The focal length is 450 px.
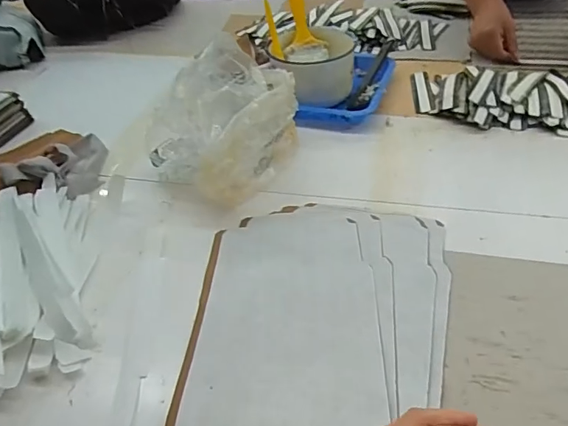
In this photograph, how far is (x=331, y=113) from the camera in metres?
0.69

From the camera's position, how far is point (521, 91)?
2.205 ft

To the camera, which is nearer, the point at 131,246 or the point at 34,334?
the point at 34,334

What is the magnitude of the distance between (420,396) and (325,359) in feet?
0.28

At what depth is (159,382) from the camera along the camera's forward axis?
414mm

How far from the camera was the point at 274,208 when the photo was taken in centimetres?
57.6

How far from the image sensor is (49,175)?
0.61 meters

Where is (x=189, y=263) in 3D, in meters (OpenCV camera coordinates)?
(-0.107, 0.057, 0.517)

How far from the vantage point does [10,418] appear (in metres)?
0.40

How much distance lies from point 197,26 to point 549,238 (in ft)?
2.79

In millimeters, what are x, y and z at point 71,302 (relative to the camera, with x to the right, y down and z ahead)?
(-215, 91, 460)

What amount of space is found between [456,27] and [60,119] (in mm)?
760

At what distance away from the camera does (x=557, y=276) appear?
46.9 cm

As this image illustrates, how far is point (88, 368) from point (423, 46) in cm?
78.4

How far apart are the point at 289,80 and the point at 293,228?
184 mm

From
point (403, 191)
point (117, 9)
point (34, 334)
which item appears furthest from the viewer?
point (117, 9)

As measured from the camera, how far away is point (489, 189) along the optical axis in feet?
1.88

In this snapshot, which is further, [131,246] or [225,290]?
[131,246]

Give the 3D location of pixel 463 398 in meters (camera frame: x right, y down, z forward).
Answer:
(0.151, 0.156, 0.381)

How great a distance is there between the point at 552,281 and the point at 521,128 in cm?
28.0

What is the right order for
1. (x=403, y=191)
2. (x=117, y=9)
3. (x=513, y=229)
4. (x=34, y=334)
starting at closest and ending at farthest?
1. (x=34, y=334)
2. (x=513, y=229)
3. (x=403, y=191)
4. (x=117, y=9)

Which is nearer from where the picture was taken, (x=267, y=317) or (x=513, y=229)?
(x=267, y=317)

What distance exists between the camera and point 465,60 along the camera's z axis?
32.32 inches
